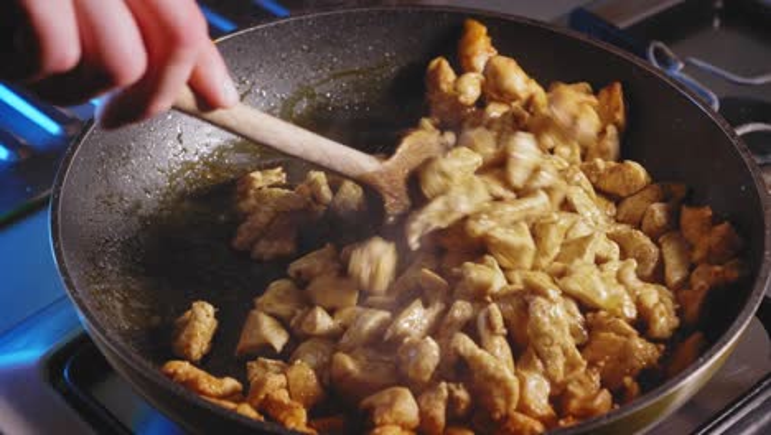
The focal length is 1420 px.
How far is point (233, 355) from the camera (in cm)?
59.2
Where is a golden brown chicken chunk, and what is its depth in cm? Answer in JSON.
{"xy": [488, 378], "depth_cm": 54.0}
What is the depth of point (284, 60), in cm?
69.4
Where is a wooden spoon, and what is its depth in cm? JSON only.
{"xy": [327, 147], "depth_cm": 60.1}
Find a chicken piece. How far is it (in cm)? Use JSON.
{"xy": [552, 338], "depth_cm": 55.3}
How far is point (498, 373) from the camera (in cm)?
53.8
